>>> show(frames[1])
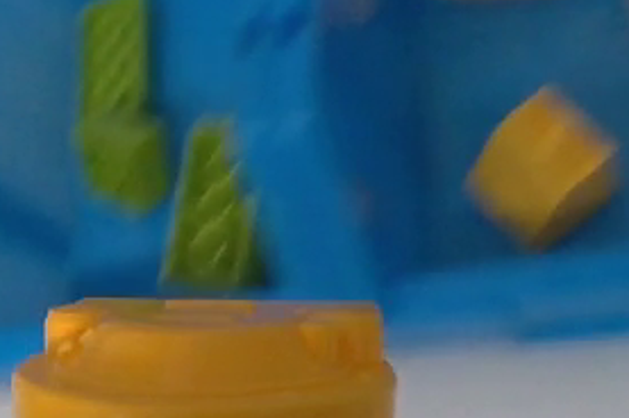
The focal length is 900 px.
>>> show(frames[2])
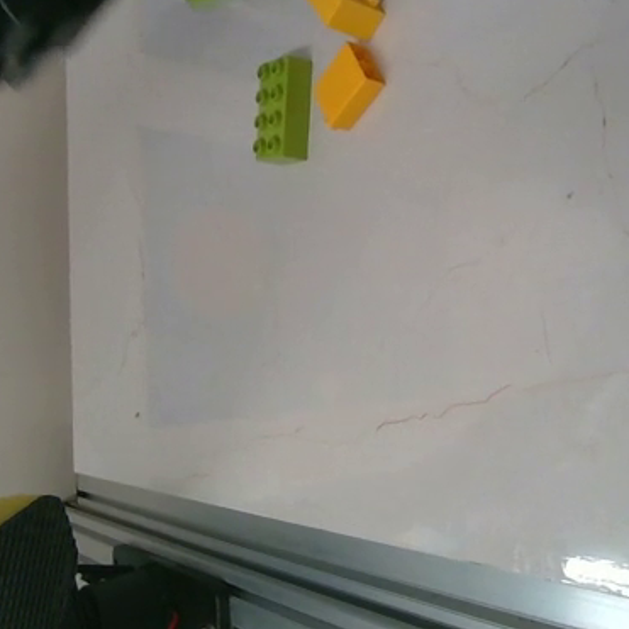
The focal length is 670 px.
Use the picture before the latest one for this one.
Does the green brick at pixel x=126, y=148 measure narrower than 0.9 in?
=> No.
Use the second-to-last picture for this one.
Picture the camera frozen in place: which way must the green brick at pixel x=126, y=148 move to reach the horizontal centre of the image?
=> Right.
